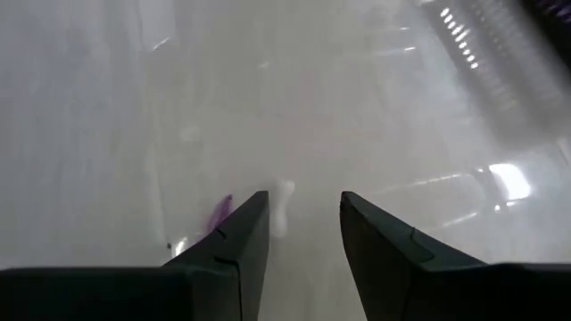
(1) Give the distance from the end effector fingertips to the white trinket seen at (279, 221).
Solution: 2 centimeters
